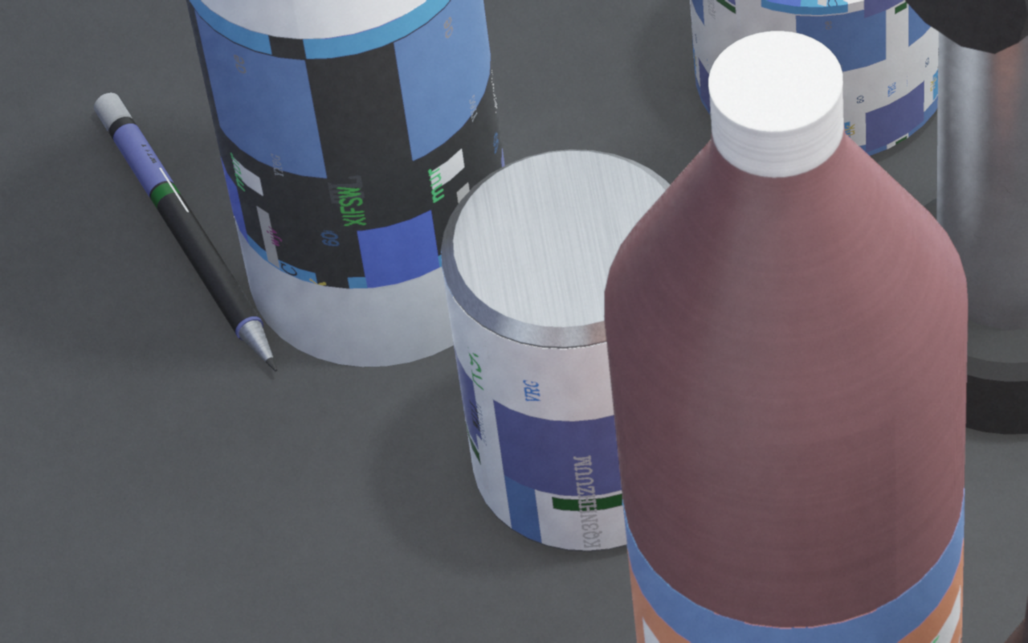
Input: Compute the norm of the vector from the pen located at (184, 225) to the point at (287, 157).
Output: 11.6cm
Input: How far away from the viewer does the point at (342, 524) sit?
Output: 115.8cm
Input: Give me the depth of the bottle located at (789, 379).
Output: 86.8cm
Input: Is the pen located at (184, 225) less than 50cm from the camera?
Output: no
Input: What's the z-distance of the can located at (543, 338) from the camera?
Output: 106.0cm
Input: How far does the camera sit from the point at (581, 363)?
Output: 106.5cm
Input: Calculate the distance from the can located at (543, 338) to the bottle located at (789, 379).
Output: 20.0cm
